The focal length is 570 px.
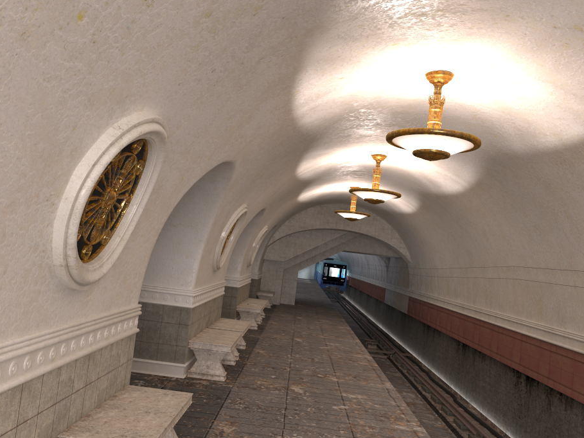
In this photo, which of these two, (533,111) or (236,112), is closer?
(236,112)

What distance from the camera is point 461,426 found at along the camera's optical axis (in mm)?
10831

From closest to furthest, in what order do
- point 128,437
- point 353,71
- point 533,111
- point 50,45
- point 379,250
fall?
point 50,45 < point 128,437 < point 353,71 < point 533,111 < point 379,250

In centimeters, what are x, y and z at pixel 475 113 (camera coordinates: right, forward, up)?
(234, 731, 135)

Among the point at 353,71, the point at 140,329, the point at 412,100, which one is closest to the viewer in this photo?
the point at 353,71

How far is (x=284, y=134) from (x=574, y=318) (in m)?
5.10

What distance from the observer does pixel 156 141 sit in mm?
3797

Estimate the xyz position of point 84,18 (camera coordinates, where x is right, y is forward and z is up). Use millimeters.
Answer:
(-863, 2365, 835)

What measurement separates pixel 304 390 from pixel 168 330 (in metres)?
2.09

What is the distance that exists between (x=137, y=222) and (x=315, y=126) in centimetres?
414

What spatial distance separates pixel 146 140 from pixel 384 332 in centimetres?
2348

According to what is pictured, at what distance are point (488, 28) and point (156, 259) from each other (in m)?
5.20

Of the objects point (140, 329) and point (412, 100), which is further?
point (140, 329)

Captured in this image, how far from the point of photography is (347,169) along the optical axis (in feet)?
42.2

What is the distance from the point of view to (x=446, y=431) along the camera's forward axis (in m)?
11.1

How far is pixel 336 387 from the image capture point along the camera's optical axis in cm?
847

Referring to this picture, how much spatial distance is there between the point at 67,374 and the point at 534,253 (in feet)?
26.5

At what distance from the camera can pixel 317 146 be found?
9.31m

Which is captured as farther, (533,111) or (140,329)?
(140,329)

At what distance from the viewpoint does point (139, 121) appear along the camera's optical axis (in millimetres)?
3371

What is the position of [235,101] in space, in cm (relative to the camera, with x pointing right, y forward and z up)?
(-48, 487, 101)

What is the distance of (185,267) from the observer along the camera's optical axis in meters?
7.98

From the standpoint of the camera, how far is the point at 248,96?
5018 mm
